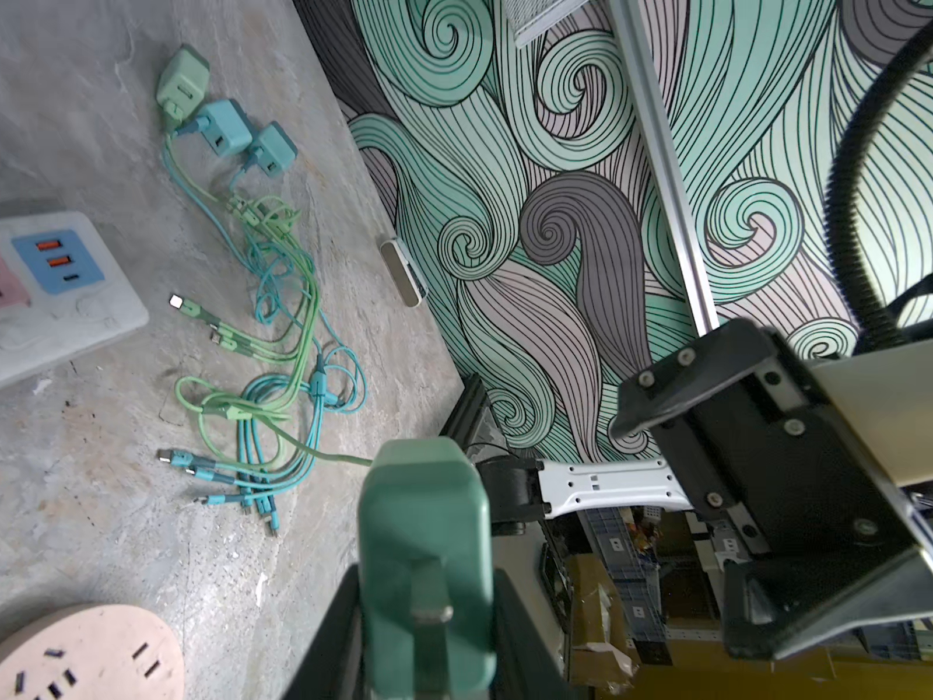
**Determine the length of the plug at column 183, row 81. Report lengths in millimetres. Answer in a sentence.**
From one end to the other, the plug at column 183, row 81 is roughly 61mm.

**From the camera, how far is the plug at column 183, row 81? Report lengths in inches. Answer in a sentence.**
The depth of the plug at column 183, row 81 is 13.5in.

